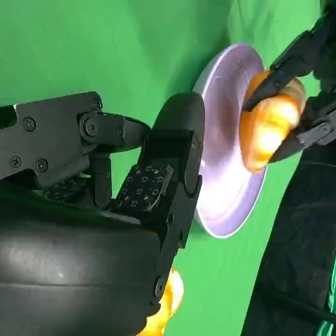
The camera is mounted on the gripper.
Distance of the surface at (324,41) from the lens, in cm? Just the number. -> 19.6
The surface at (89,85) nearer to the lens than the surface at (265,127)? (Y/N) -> Y.
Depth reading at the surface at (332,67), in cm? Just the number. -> 20.5
